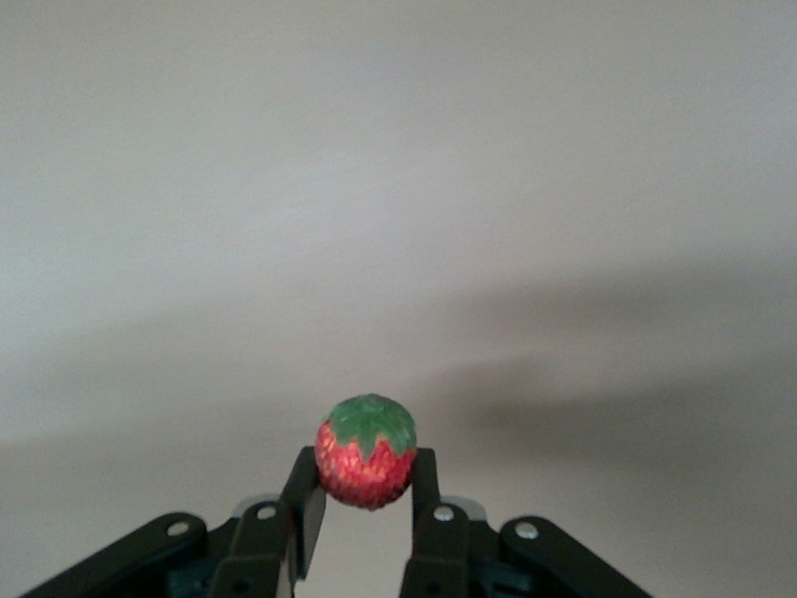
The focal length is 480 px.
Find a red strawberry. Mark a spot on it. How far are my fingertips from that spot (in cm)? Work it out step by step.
Where the fingertips would meet: at (369, 476), depth: about 16.4 cm
Red strawberry: at (366, 436), depth: about 13.8 cm
Ahead = object depth - fingertip depth = 13.8 - 16.4 = -2.6 cm
Right of the fingertips: about 0.1 cm
Down from the fingertips: about -2.1 cm
Straight-line distance = sqrt(ahead^2 + right^2 + down^2) = sqrt((-2.6)^2 + 0.1^2 + (-2.1)^2) = 3.3 cm
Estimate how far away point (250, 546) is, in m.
0.106
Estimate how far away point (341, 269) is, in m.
0.256
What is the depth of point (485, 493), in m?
0.258
